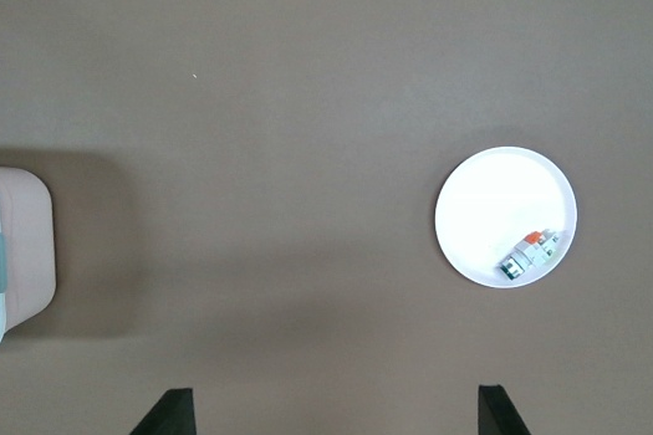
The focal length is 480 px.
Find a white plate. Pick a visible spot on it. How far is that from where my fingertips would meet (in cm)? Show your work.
Where the fingertips would meet: pixel (337, 395), depth ≈ 16.4 cm
White plate: pixel (508, 193), depth ≈ 63.0 cm
Ahead = object depth - fingertip depth = 63.0 - 16.4 = 46.6 cm
Right of the fingertips ≈ 19.3 cm
Down from the fingertips ≈ -9.6 cm
Distance = √(ahead² + right² + down²) = √(46.6² + 19.3² + (-9.6)²) = 51.3 cm
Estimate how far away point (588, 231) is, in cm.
64.2
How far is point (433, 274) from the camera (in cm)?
64.9
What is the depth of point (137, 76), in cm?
62.2
